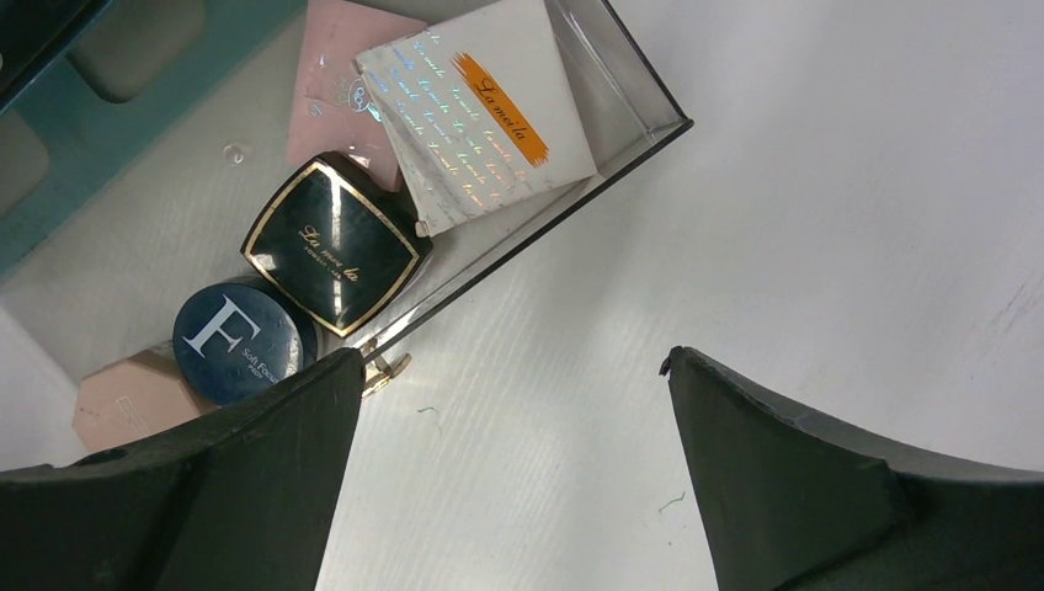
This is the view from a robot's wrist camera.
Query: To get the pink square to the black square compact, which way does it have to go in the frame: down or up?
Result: Down
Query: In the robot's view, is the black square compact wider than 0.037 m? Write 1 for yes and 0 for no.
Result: 1
